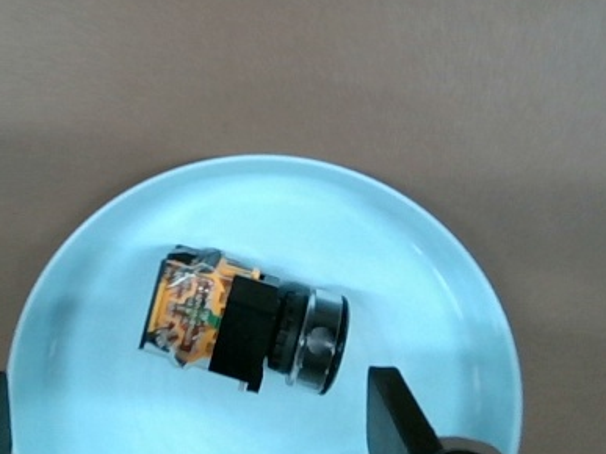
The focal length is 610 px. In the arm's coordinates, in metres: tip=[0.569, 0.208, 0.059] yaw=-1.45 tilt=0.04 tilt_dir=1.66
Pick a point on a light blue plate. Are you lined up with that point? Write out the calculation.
Light blue plate: pixel (126, 435)
Going straight down, the gripper lands at: (204, 328)
Gap right in the picture ≈ -0.035 m
Gap up in the picture ≈ -0.054 m
Picture right, in the arm's axes = (cos(yaw), sin(yaw)) = (cos(-1.45), sin(-1.45)) = (0.121, -0.993)
Picture up, in the arm's axes = (-sin(yaw), cos(yaw)) = (0.993, 0.121)
Move = gap right · picture right + gap up · picture up = -0.035 · (0.121, -0.993) + (-0.054) · (0.993, 0.121) = (-0.058, 0.028) m
Goal = tip + move = (0.569, 0.208) + (-0.058, 0.028) = (0.511, 0.236) m
Length of the move = √((-0.058)² + 0.028²) = 0.064 m
Lined up (within 0.02 m)? 0.064 ≥ 0.02, so no
